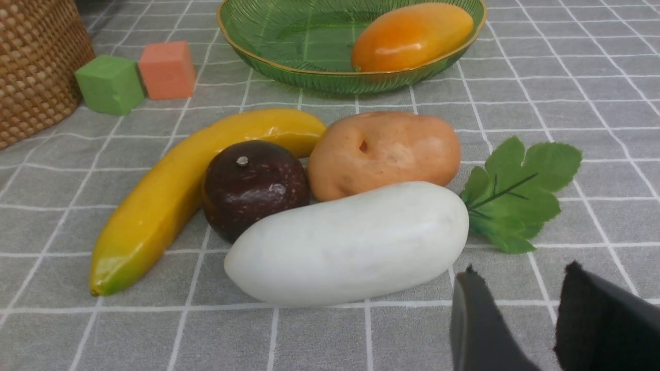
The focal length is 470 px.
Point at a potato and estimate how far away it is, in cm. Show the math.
Location: (381, 148)
Edges: (308, 161), (459, 142)
Span in the image = √((459 - 308)² + (161 - 142)²) = 152 px
True span ≈ 9.0 cm
Depth = focal length · true span / span in the image = 470 · 9.0 / 152 = 27.8 cm
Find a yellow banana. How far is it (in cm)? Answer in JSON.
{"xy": [150, 218], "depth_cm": 26.4}
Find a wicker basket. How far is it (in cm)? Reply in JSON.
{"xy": [47, 49], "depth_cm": 36.5}
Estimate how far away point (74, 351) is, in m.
0.237
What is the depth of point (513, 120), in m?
0.375
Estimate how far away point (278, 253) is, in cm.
21.7
